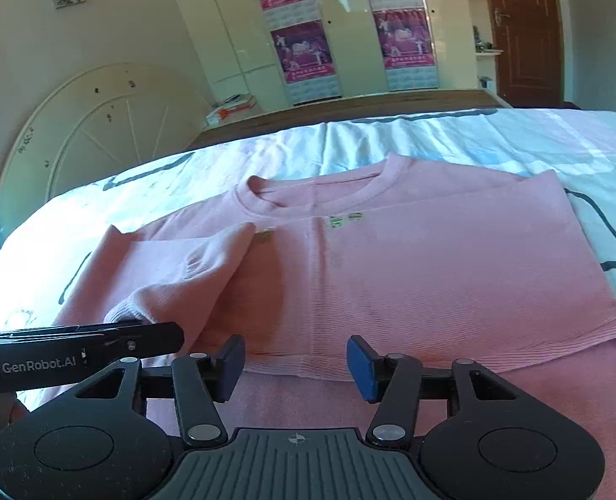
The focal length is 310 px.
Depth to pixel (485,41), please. 1.945 metres
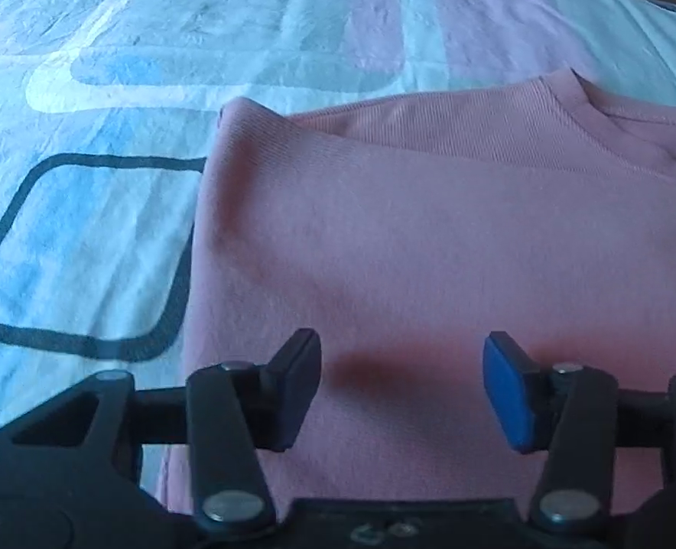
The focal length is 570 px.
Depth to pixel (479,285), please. 0.199 metres
